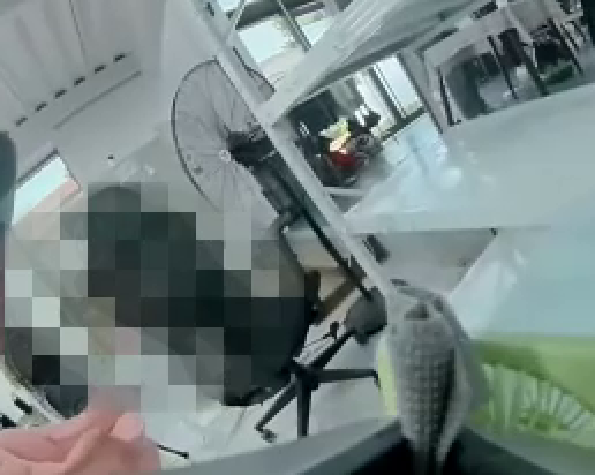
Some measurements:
**Question:** depth from camera for the spot at pixel (x=533, y=134)
[meters] Roughly is fine.
**Answer:** 0.6

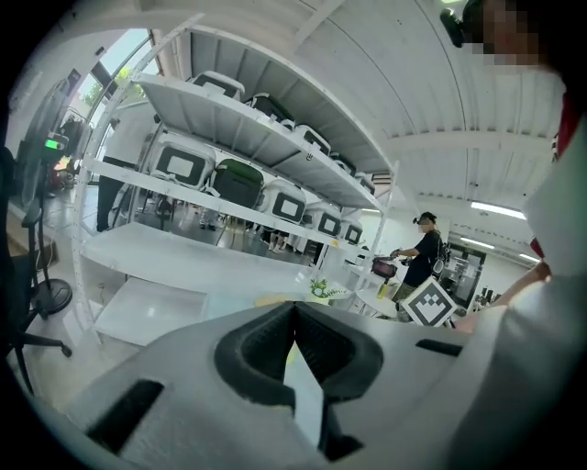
**Question:** depth from camera for the spot at pixel (x=351, y=251)
[meters] Roughly is fine.
**Answer:** 1.0

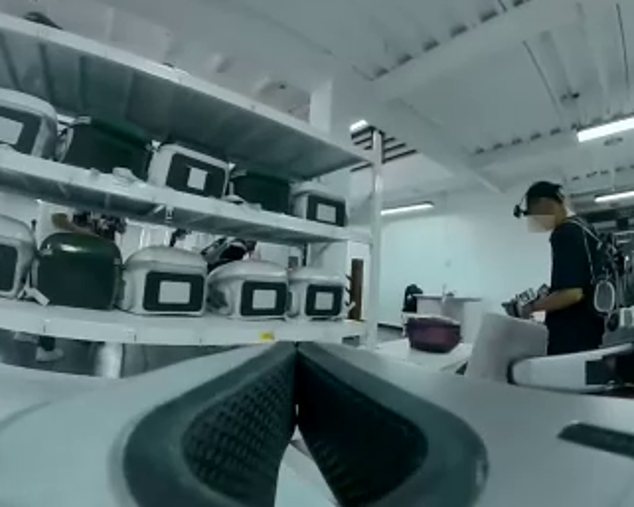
**Question:** depth from camera for the spot at pixel (x=451, y=285)
[meters] Roughly is fine.
**Answer:** 5.0

